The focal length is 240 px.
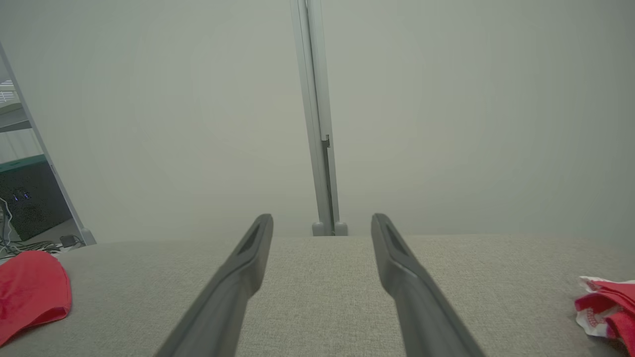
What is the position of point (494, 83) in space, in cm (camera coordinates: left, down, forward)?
(-40.7, -26.7, 54.7)

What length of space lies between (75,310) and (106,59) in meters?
0.741

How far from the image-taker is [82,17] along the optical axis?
65.7 cm

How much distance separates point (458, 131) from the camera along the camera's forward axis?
0.593 m

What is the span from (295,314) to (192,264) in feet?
0.691

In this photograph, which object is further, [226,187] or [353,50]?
[226,187]

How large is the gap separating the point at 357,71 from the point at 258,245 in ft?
2.011

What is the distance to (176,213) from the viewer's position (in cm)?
82.6

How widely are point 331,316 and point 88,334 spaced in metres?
0.270

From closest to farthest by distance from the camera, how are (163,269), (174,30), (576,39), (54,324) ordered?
(54,324)
(163,269)
(576,39)
(174,30)

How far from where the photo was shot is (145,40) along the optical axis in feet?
2.142

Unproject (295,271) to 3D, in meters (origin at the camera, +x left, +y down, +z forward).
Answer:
(0.030, 0.099, 0.330)

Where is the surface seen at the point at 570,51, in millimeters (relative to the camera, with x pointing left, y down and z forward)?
(-556, -324, 498)

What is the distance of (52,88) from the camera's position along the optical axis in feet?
2.447

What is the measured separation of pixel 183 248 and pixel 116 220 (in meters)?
0.658

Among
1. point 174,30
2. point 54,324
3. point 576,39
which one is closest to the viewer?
point 54,324

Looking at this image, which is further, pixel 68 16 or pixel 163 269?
pixel 68 16

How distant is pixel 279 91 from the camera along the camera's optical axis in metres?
0.640

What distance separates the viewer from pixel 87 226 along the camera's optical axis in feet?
3.019

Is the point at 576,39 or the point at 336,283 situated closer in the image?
the point at 336,283

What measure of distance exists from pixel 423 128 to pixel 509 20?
28.0 centimetres

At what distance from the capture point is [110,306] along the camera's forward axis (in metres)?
0.300

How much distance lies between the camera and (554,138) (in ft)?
1.834
